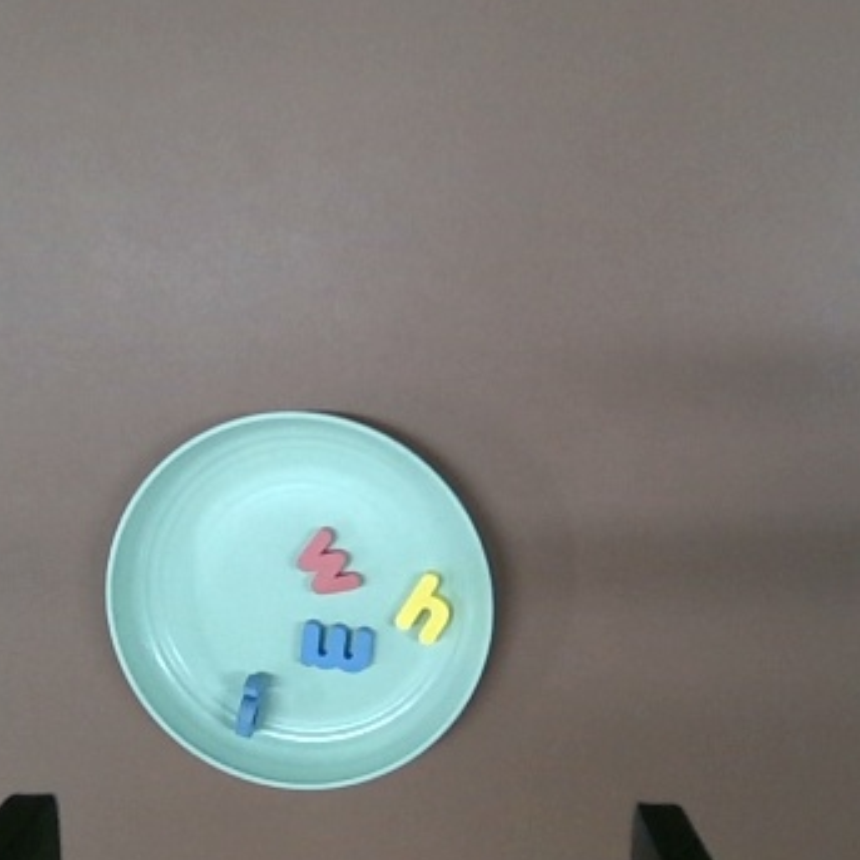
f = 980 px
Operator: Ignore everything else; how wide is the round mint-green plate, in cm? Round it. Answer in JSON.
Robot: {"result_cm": 20}
